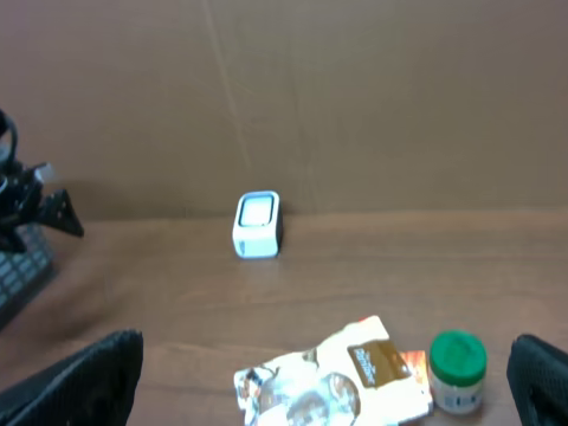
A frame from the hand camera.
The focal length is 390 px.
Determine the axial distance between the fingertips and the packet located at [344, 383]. 273 mm
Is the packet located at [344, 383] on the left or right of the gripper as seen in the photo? right
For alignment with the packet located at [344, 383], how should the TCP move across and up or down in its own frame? right: 21 mm, then down: 323 mm
